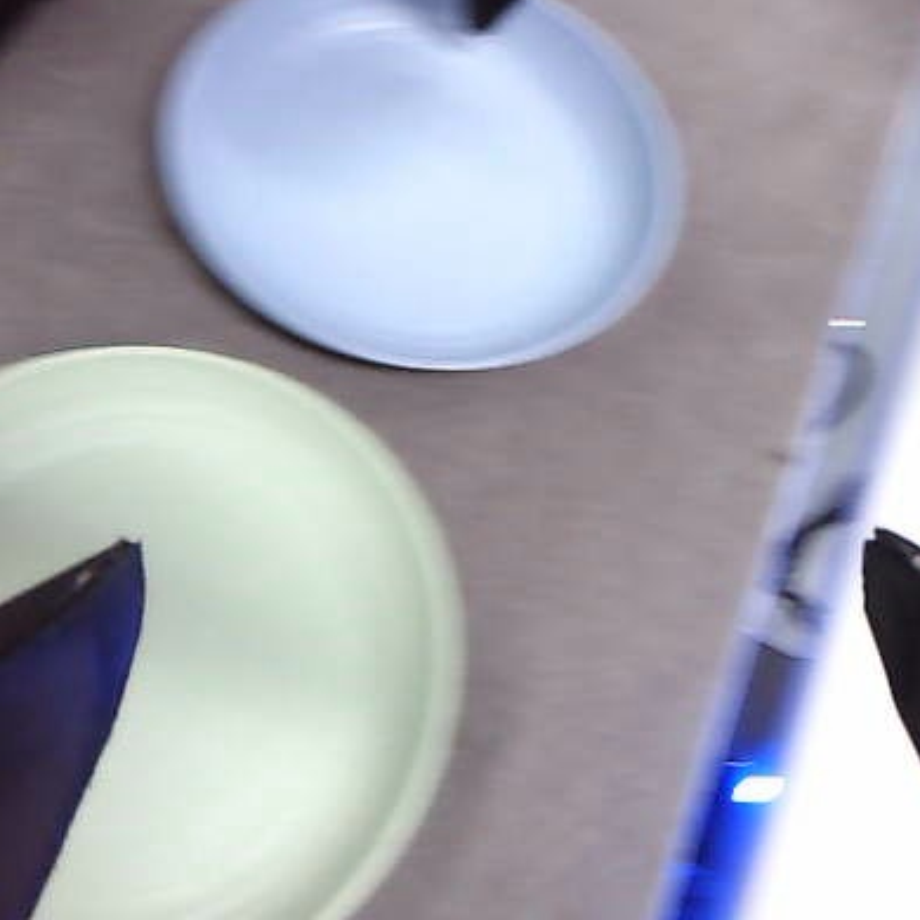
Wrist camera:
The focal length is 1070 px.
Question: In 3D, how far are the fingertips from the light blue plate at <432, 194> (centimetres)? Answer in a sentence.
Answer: Right now, the light blue plate at <432, 194> is 32.6 centimeters from the gripper tips.

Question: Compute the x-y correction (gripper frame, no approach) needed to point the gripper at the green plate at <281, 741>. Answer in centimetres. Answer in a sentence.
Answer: To line the gripper up with the green plate at <281, 741> in its own frame, it should move 7.1 centimeters left and 16.1 centimeters down.

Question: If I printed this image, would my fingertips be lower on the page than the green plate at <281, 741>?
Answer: No.

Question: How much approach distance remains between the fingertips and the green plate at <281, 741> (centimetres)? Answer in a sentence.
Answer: The along-axis distance from the fingertips to the green plate at <281, 741> works out to 16.0 centimeters.

